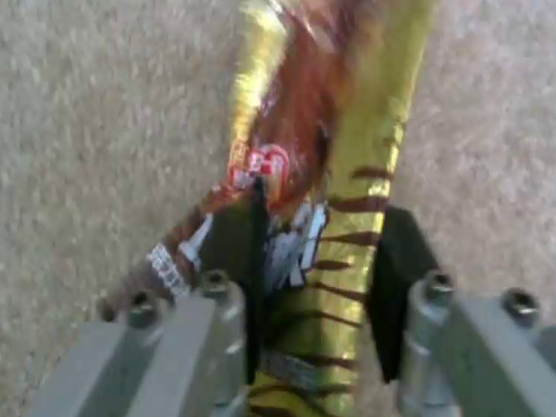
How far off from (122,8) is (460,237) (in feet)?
0.45

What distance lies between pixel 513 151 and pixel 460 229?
3.8cm

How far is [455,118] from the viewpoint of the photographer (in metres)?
0.15

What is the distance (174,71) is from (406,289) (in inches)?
3.57

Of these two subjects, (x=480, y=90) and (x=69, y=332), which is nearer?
(x=69, y=332)

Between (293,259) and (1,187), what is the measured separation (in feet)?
0.29

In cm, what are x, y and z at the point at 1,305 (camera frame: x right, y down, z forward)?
(-7.8, 2.1, 10.2)

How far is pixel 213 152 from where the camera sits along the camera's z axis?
0.12 metres

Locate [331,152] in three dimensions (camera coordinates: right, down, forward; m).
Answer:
(0.017, -0.013, 0.116)

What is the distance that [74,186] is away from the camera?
112mm

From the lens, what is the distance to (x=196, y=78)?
12.6 cm

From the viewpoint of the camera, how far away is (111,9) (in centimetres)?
12.4

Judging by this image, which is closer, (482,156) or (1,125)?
(1,125)

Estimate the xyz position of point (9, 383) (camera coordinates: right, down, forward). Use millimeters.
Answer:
(-74, 36, 100)

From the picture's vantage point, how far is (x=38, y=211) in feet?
0.36

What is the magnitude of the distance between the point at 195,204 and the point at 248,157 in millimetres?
21

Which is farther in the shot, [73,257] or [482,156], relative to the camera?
[482,156]

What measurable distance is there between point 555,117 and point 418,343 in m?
0.13

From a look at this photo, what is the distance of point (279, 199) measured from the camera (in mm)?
118

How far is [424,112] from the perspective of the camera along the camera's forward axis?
14.5cm

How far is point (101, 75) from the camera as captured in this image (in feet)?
0.39
